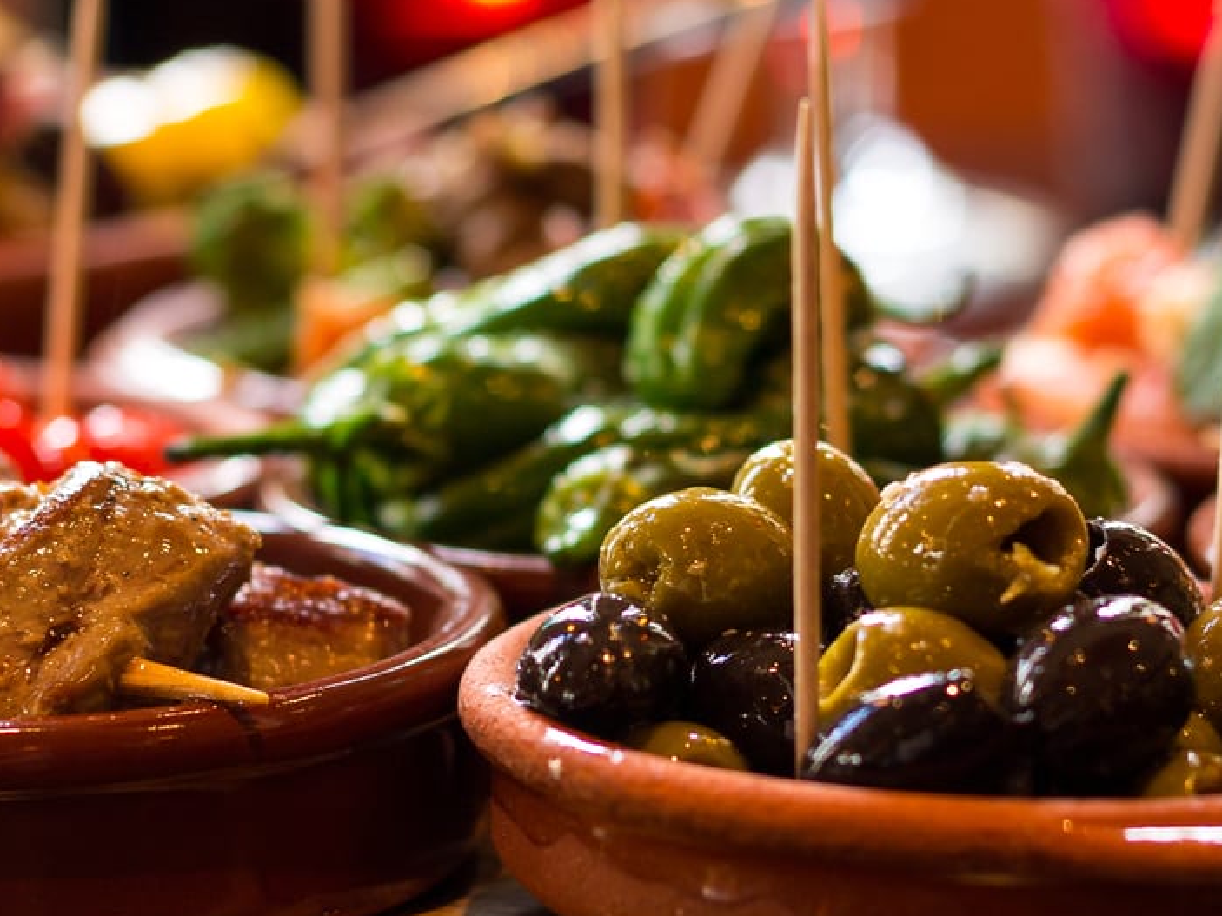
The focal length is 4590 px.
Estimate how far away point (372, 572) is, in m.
0.563
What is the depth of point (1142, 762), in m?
0.474
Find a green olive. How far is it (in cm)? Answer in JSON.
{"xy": [974, 546], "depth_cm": 48.5}
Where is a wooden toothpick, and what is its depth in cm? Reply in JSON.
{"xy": [807, 438], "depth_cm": 47.6}
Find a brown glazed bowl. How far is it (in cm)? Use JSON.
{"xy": [1003, 869], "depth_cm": 45.4}
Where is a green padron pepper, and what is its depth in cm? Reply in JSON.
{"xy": [428, 411], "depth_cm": 59.2}
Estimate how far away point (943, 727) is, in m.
0.460
